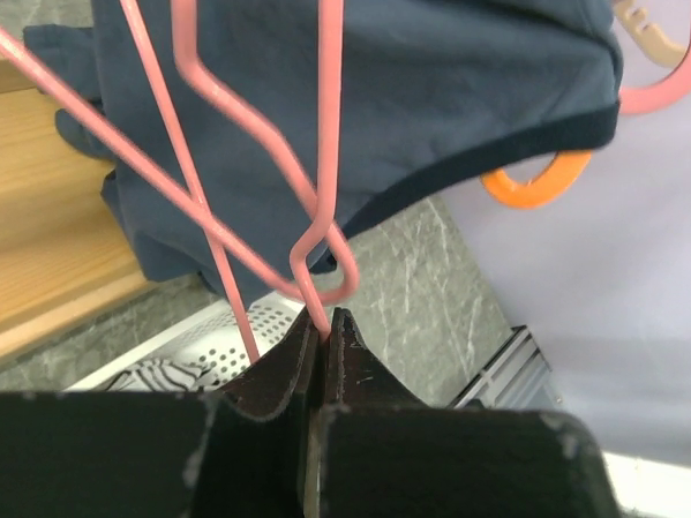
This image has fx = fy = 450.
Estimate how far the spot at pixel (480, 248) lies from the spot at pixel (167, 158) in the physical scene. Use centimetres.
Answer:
It's about 56.3 cm.
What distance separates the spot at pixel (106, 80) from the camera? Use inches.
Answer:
About 13.0 in.
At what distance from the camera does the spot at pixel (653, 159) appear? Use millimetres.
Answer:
Approximately 551 mm.
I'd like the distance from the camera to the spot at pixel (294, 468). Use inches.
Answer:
Estimated at 2.4 in.
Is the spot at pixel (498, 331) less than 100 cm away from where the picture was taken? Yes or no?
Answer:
Yes.
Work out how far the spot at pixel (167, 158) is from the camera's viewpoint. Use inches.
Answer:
Its depth is about 13.3 in.
